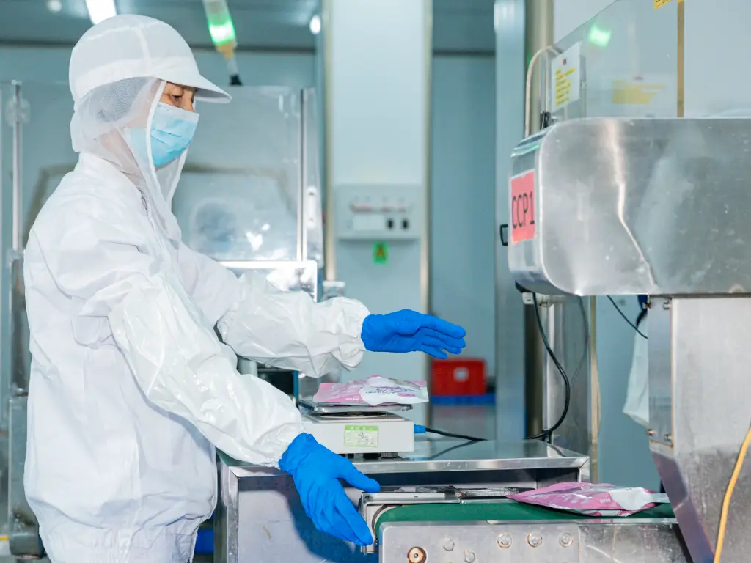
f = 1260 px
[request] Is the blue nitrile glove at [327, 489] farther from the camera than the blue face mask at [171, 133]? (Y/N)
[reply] N.
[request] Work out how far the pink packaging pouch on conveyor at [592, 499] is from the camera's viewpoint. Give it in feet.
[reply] ~5.7 ft.
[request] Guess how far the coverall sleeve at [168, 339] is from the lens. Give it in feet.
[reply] ~6.1 ft.
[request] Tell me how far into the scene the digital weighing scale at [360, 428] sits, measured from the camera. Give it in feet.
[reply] ~7.0 ft.
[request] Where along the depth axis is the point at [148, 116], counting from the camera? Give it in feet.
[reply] ~6.9 ft.
